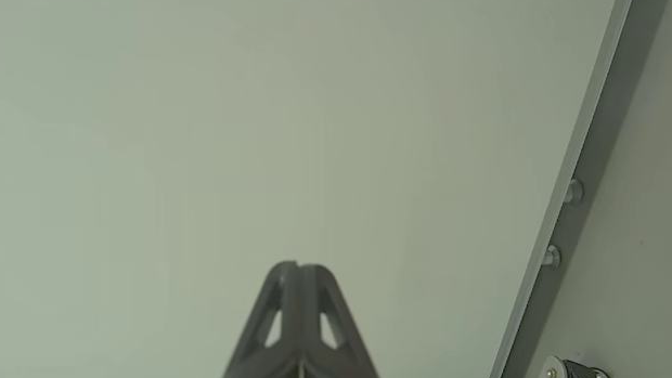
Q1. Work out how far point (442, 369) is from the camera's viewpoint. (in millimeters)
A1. 882 mm

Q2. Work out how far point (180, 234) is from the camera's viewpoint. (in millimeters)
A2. 688 mm

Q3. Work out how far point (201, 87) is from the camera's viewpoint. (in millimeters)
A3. 608 mm

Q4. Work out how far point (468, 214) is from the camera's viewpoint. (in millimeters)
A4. 743 mm

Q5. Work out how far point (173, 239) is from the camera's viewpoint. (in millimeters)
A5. 689 mm

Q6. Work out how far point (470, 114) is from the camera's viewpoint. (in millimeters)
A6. 673 mm

